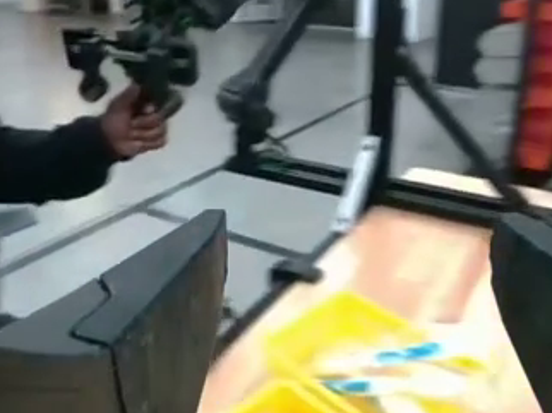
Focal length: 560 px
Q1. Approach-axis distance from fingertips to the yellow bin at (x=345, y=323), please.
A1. Around 12.8in to go.

